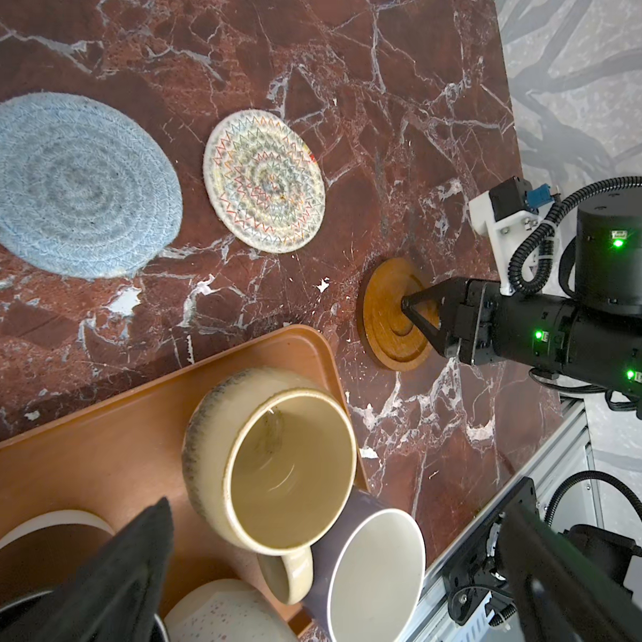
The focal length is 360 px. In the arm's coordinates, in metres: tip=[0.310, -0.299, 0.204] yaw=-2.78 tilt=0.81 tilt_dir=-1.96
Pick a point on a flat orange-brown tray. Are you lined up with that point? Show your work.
Flat orange-brown tray: pixel (46, 472)
Spot straight below the gripper: (194, 437)
Error right in the image ≈ -0.065 m
Error up in the image ≈ -0.020 m
Image right, in the arm's axes = (cos(yaw), sin(yaw)) = (cos(-2.78), sin(-2.78)) = (-0.935, -0.354)
Image up, in the arm's axes = (-sin(yaw), cos(yaw)) = (0.354, -0.935)
Move = error right * image right + error up * image up = -0.065 * (-0.935, -0.354) + (-0.020) * (0.354, -0.935) = (0.054, 0.042) m
Target = tip + move = (0.310, -0.299) + (0.054, 0.042) = (0.364, -0.257) m
Length of the move = sqrt(0.054^2 + 0.042^2) = 0.068 m
Lined up (within 0.02 m)? 0.068 >= 0.02, so no
